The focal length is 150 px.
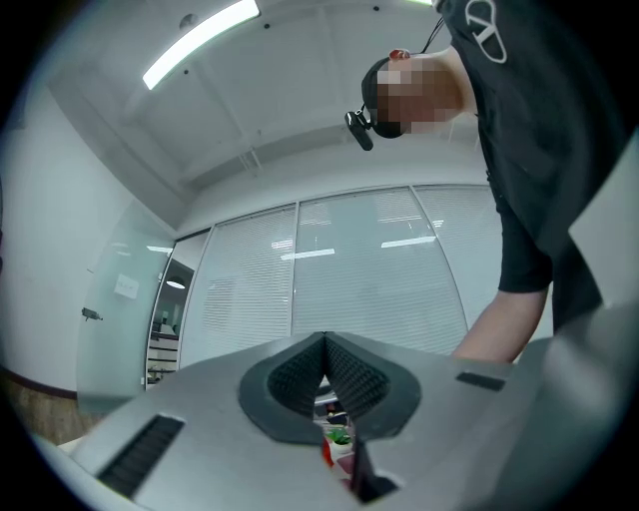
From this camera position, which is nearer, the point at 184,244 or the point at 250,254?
the point at 250,254

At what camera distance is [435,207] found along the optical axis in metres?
1.039

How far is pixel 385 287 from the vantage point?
870 millimetres

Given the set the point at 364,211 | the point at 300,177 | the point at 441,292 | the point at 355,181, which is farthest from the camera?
the point at 300,177

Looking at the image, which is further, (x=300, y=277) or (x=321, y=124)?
(x=321, y=124)

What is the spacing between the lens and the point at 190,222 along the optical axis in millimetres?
1741

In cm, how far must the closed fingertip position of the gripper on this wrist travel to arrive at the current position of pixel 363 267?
89.4

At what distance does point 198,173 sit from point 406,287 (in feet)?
9.585

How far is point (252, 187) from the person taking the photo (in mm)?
1682

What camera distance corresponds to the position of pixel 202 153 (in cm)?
160.3

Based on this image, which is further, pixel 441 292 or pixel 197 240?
pixel 197 240

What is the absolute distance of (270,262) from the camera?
3.769 feet

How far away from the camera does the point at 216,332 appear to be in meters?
0.966

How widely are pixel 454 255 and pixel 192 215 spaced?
308.2cm

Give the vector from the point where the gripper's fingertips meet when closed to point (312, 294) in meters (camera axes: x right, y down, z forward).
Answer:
(-0.061, 0.197, 0.847)

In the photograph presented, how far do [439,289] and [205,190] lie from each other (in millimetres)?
3297

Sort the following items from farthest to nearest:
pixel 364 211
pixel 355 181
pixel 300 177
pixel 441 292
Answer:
pixel 300 177 → pixel 355 181 → pixel 364 211 → pixel 441 292

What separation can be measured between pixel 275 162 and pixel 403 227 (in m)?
1.856

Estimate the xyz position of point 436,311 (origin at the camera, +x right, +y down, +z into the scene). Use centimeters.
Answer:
(68.9, 32.9, 73.0)

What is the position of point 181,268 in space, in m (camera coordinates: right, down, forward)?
(-2.135, 0.194, 1.828)

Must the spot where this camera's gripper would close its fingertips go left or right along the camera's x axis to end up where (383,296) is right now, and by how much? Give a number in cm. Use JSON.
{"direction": "right", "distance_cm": 37.5}

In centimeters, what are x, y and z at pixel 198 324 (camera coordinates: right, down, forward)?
(-105.3, 59.4, 102.5)

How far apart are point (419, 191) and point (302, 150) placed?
1.578 metres

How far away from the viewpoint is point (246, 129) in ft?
4.661

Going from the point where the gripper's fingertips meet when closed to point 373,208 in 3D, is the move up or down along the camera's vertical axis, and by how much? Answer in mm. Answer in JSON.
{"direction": "up", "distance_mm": 448}

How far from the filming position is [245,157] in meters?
1.666

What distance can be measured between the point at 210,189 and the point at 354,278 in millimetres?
2638
